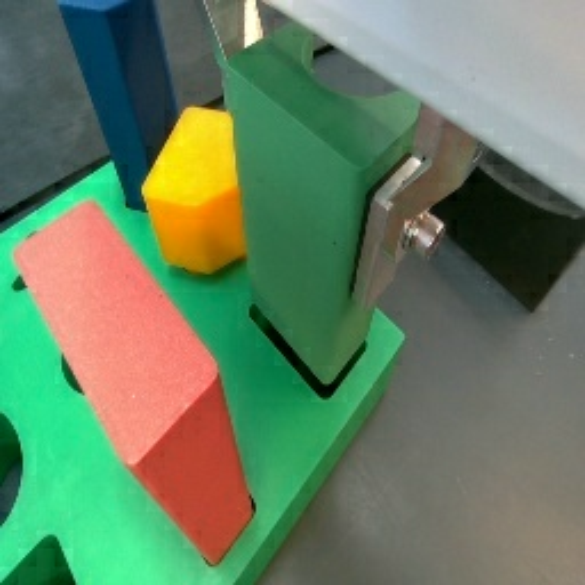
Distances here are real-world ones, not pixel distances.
* **point-to-point distance the spot at <119, 275>–the spot at <305, 476>:** 0.11 metres
* **Euclidean the spot at <577, 346>–the spot at <69, 465>:** 0.33 metres
* **depth separation the spot at <119, 275> to the spot at <437, 437>:** 0.13 metres
* **depth to the spot at <577, 346>:** 0.26 metres
* **distance camera to the spot at <305, 476>:** 0.17 metres
* **the spot at <307, 540> z distance from camera:** 0.20 metres
* **the spot at <69, 465> distance from lens:** 0.17 metres
* **the spot at <307, 540> distance from the spot at <60, 435>:** 0.14 metres
